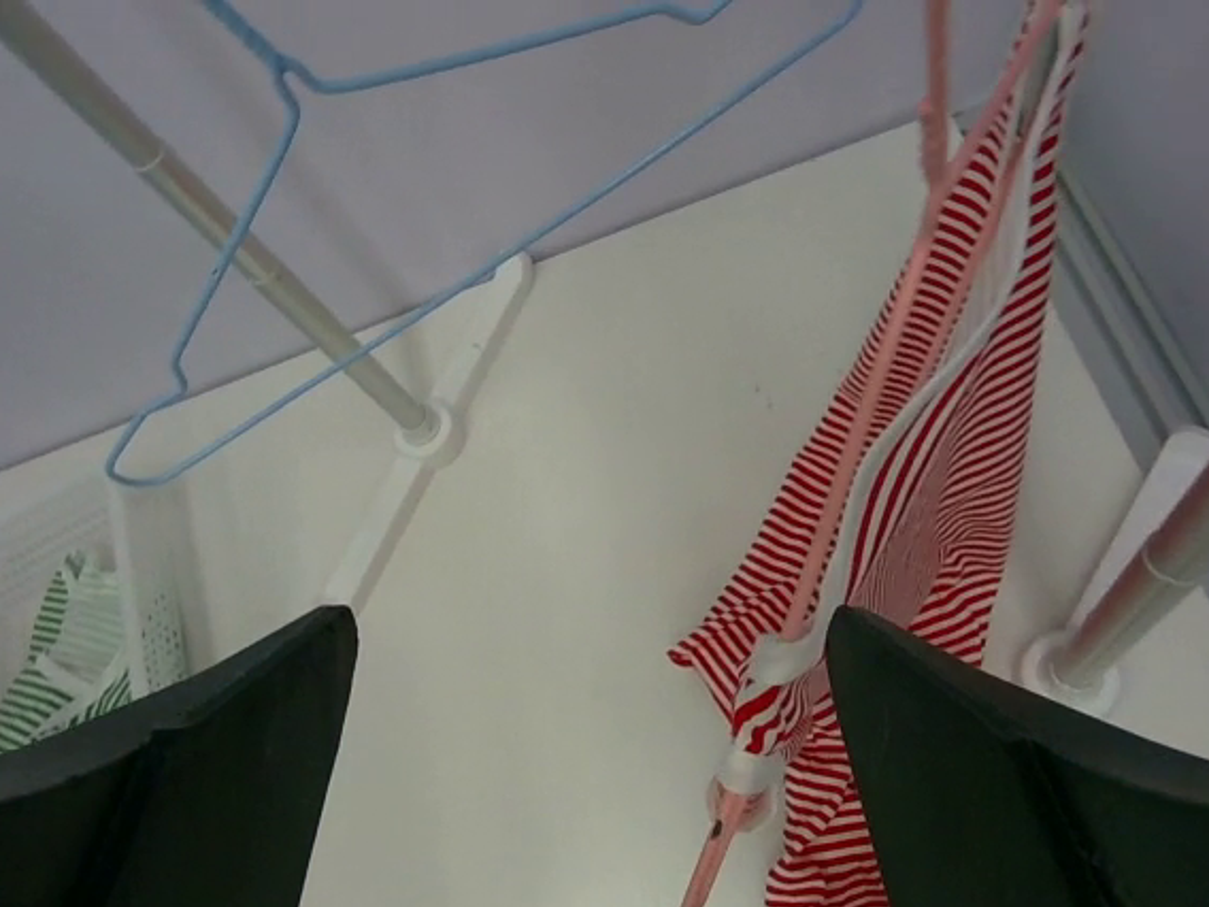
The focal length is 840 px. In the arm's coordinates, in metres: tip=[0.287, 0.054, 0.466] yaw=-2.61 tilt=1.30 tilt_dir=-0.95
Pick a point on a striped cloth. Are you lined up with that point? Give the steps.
Striped cloth: pixel (818, 893)
Going straight down, the gripper lands at: (811, 812)
Offset right in the picture ~ 0.000 m
Offset up in the picture ~ -0.048 m
Picture right, in the arm's axes = (cos(yaw), sin(yaw)) = (cos(-2.61), sin(-2.61)) = (-0.862, -0.507)
Picture up, in the arm's axes = (-sin(yaw), cos(yaw)) = (0.507, -0.862)
Move = offset right * picture right + offset up * picture up = 0.000 * (-0.862, -0.507) + (-0.048) * (0.507, -0.862) = (-0.024, 0.041) m
Goal = tip + move = (0.287, 0.054) + (-0.024, 0.041) = (0.263, 0.095) m
Length of the move = sqrt((-0.024)**2 + 0.041**2) = 0.048 m
Lined up (within 0.02 m)? 0.048 >= 0.02, so no
